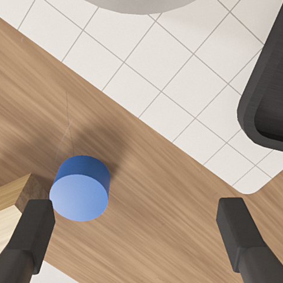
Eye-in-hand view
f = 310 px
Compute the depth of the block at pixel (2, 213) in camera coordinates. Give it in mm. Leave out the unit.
204
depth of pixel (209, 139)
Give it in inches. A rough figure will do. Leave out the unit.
9
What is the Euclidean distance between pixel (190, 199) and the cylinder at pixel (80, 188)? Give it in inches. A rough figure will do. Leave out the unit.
4
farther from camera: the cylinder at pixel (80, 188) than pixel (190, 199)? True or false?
false
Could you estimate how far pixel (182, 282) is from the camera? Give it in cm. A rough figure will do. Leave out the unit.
30
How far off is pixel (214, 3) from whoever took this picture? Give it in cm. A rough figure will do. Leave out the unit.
18
